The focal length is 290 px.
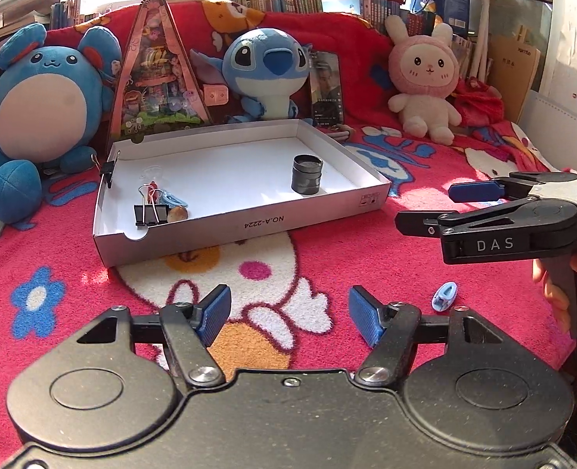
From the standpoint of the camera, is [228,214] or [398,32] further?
[398,32]

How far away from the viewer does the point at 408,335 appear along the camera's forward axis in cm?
7.8

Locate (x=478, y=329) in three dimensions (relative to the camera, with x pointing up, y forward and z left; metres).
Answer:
(-0.032, 0.077, -0.062)

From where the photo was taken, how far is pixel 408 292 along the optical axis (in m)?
0.229

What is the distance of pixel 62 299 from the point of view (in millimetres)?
178

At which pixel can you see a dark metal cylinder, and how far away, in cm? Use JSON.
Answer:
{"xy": [307, 174], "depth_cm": 31.2}

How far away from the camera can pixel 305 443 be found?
0.042 m

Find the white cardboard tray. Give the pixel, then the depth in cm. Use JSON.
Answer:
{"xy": [254, 224], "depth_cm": 25.0}

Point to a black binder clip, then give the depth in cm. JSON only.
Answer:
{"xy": [150, 214], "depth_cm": 25.2}

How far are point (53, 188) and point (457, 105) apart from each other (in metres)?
0.832

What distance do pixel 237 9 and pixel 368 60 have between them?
0.305m

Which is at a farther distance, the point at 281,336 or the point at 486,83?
the point at 486,83

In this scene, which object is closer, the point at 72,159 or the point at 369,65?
the point at 72,159

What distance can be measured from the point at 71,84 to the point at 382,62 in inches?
24.18

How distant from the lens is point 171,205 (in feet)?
0.882

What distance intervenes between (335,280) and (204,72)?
1.306ft

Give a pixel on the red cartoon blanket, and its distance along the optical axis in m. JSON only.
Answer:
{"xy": [332, 247], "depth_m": 0.265}

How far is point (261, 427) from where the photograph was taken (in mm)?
46

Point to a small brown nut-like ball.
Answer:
(176, 214)

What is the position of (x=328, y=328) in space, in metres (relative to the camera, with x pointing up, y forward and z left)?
(-0.066, 0.197, -0.028)

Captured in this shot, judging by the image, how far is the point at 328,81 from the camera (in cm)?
52.0

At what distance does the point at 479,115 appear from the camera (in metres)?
0.563
